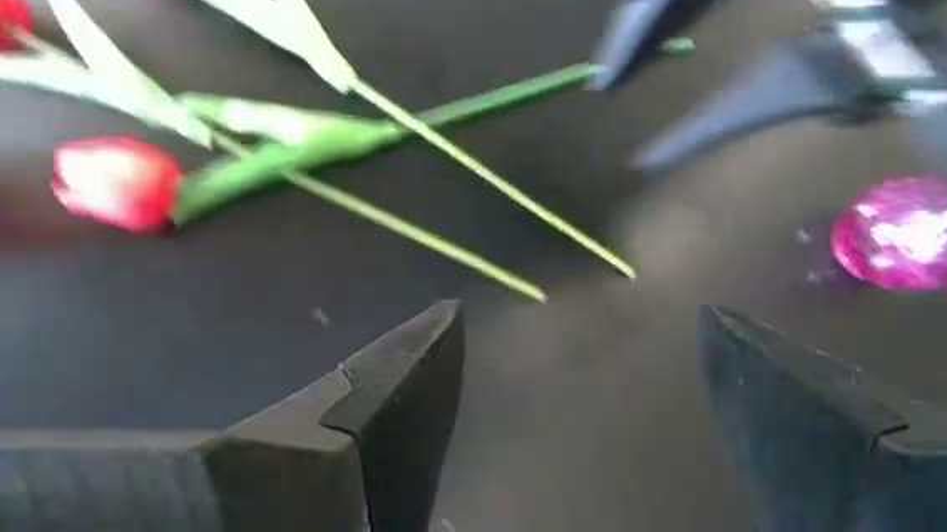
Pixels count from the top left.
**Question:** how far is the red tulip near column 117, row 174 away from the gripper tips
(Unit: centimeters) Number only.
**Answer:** 25.4

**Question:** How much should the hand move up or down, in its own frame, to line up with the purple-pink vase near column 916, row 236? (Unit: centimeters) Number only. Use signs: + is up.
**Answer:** -3.9

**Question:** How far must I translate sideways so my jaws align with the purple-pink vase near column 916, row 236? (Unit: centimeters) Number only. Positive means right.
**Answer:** 18.2

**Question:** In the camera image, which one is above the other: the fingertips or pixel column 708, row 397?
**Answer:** the fingertips

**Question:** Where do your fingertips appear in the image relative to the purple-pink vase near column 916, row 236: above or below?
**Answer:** below

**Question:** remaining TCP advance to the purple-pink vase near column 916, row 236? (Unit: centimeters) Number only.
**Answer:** 16.2

